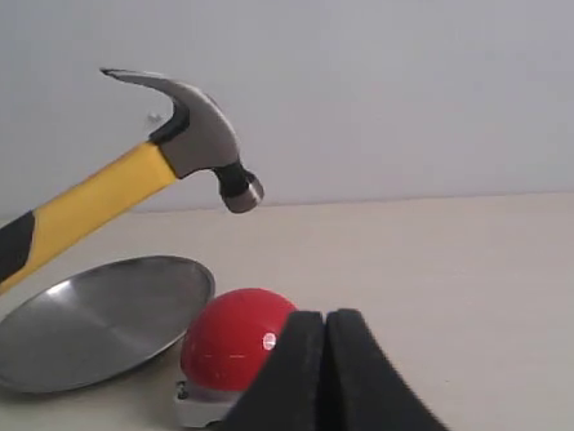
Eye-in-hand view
Find the button and give the pixel. (Use 'none' if it's out of view.)
(234, 340)
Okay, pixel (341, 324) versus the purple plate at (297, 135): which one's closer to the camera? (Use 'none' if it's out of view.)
none
Any plate in view? Yes or no?
yes
I'd like the distance from the camera to pixel (66, 283). Answer in cm.
67.8cm.
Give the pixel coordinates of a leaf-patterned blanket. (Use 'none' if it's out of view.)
none
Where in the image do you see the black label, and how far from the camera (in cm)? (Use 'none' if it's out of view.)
none
Find the distance between pixel (4, 279) and the camera. Answer in cm.
Around 38.7cm.
